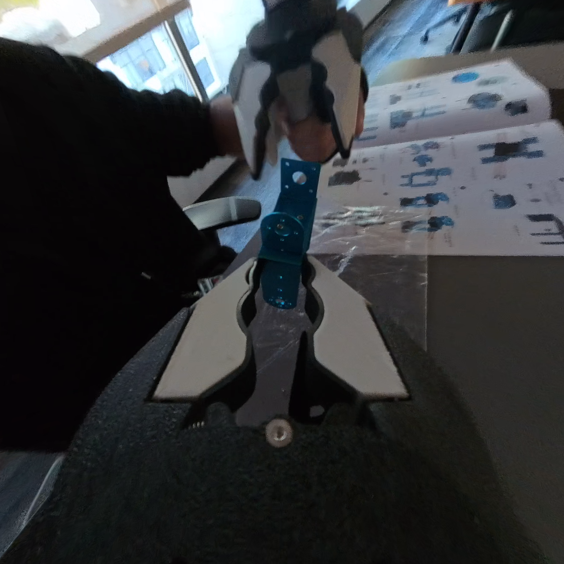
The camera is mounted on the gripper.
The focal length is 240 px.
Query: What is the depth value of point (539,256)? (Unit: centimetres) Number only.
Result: 22.1
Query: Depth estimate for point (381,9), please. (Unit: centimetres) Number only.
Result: 282.5
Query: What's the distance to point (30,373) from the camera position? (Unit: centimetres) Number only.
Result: 26.8
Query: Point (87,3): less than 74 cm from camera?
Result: No
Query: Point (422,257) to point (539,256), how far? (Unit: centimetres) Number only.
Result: 9.6
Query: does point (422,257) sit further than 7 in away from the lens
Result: Yes
